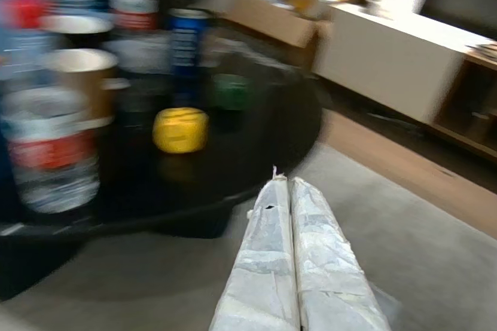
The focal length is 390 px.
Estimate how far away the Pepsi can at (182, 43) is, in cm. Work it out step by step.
Actual size: about 5.6 cm
Edges: (171, 43), (201, 43)
Size in pixels = 201 - 171 = 30 px
Distance = focal length * actual size / size in pixels = 390 * 5.6 / 30 = 72.8 cm
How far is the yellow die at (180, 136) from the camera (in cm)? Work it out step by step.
Actual size: about 6.4 cm
Edges: (180, 107), (180, 153)
Size in pixels = 153 - 107 = 46 px
Distance = focal length * actual size / size in pixels = 390 * 6.4 / 46 = 54.3 cm
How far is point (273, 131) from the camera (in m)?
0.649
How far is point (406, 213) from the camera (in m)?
1.289
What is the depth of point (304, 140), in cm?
64.2
